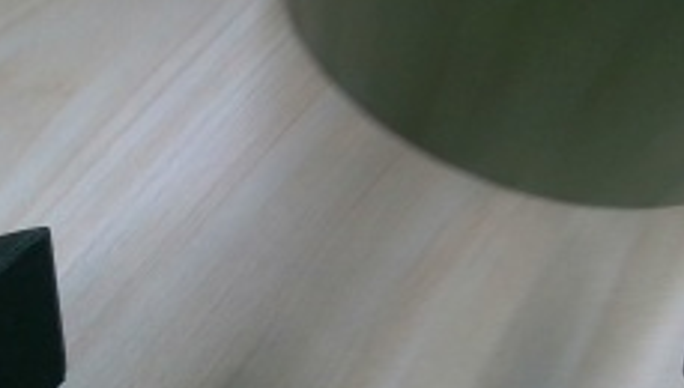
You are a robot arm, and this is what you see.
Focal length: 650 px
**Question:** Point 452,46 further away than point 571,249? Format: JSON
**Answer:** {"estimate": false}

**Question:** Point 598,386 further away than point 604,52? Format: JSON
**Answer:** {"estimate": true}

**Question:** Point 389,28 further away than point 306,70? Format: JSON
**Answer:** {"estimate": false}

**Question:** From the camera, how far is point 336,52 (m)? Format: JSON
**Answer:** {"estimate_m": 0.159}

